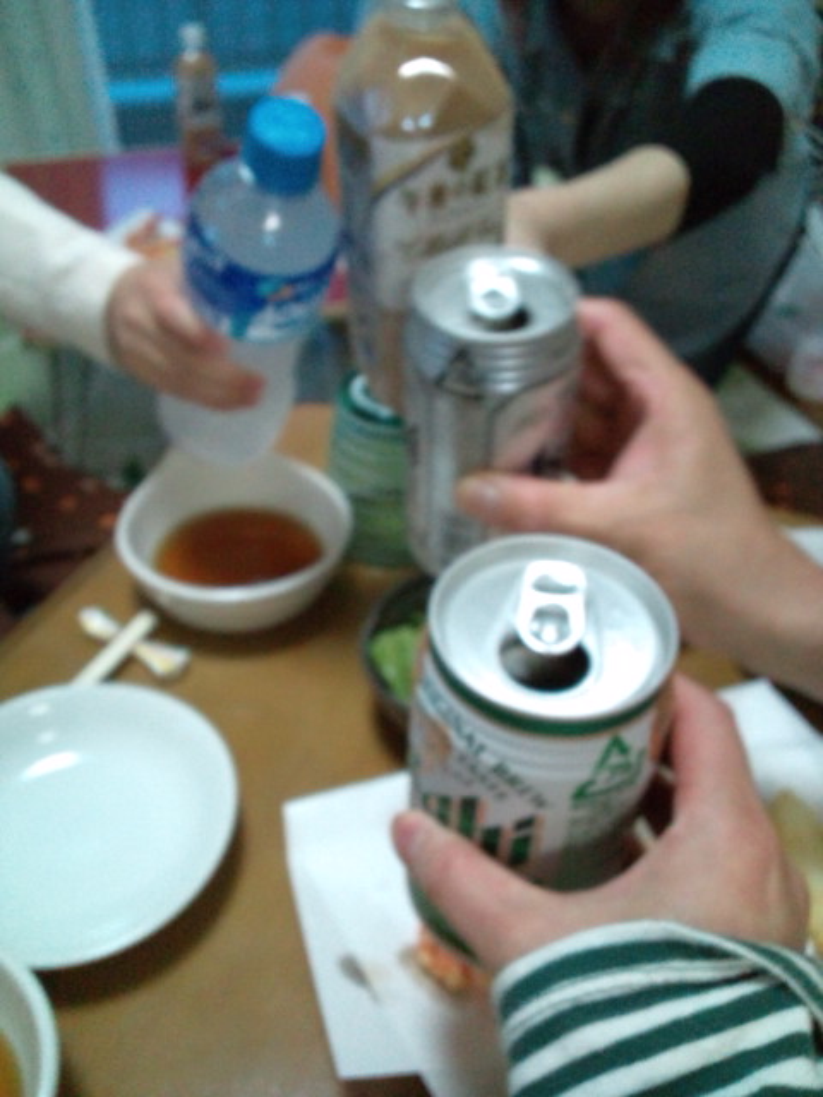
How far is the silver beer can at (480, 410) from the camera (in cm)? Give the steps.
Opposite edges: (440, 255), (440, 573)
Actual size ≈ 12.8 cm
Size in the image = 573 − 255 = 318 px
Focal length ≈ 890 px
Distance from the camera = focal length × actual size ÷ size in the image = 890 × 12.8 ÷ 318 = 35.8 cm
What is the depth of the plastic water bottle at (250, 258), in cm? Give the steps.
Opposite edges: (281, 97), (228, 465)
Actual size ≈ 17.6 cm
Size in the image = √((281 − 228)² + (465 − 97)²) = 372 px
Distance from the camera = focal length × actual size ÷ size in the image = 890 × 17.6 ÷ 372 = 42.1 cm
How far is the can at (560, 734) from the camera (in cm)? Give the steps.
Opposite edges: (544, 534), (544, 885)
Actual size ≈ 9.5 cm
Size in the image = 885 − 534 = 351 px
Distance from the camera = focal length × actual size ÷ size in the image = 890 × 9.5 ÷ 351 = 24.1 cm
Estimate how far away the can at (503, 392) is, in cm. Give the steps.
Opposite edges: (437, 256), (435, 576)
Actual size ≈ 13.0 cm
Size in the image = √((437 − 435)² + (576 − 256)²) = 320 px
Distance from the camera = focal length × actual size ÷ size in the image = 890 × 13.0 ÷ 320 = 36.2 cm
